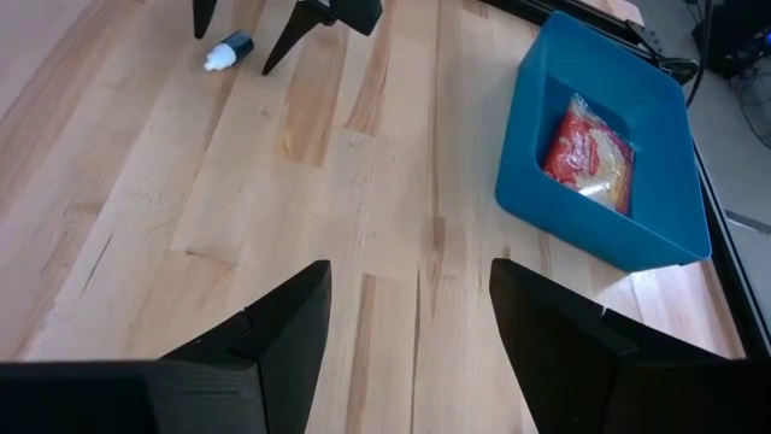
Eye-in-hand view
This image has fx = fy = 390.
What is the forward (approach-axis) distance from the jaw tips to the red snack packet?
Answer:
Approx. 30.9cm.
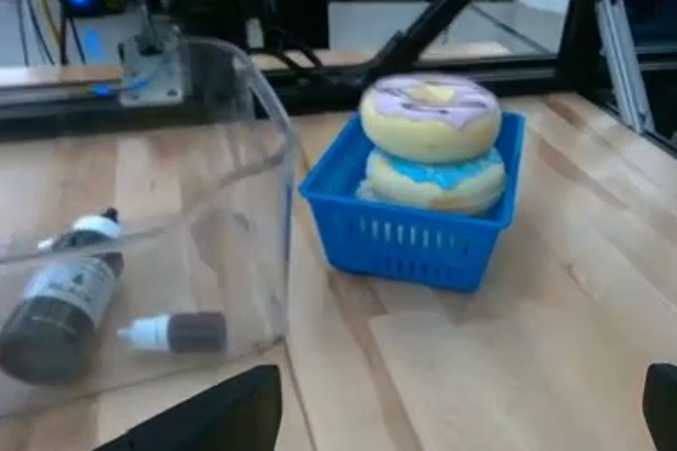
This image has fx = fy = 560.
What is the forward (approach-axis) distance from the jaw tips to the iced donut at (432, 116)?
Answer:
Approx. 21.6cm.
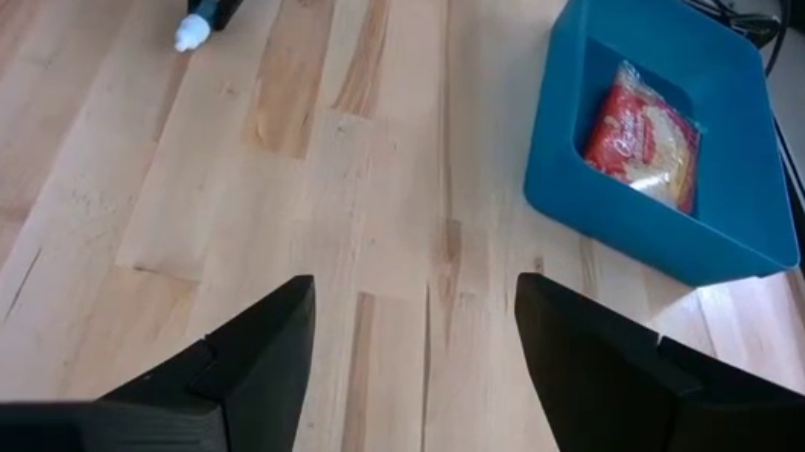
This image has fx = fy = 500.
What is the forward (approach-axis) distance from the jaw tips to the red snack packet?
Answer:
Approx. 30.2cm.
